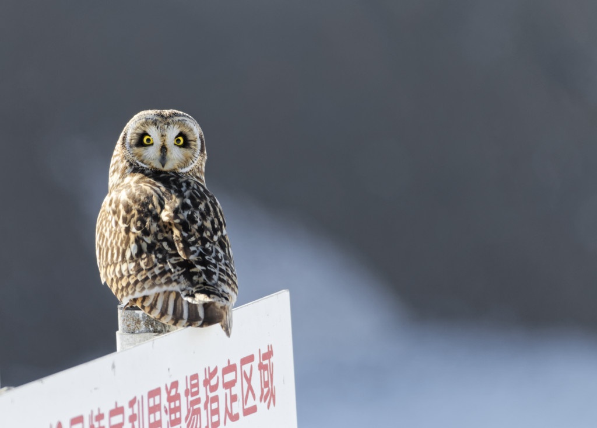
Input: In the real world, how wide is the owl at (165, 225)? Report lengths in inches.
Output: Roughly 6in.
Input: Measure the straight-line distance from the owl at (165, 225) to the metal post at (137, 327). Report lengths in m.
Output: approx 0.13m
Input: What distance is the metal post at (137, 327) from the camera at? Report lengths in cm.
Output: Maybe 137cm.
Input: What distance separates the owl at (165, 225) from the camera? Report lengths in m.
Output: About 1.44m.
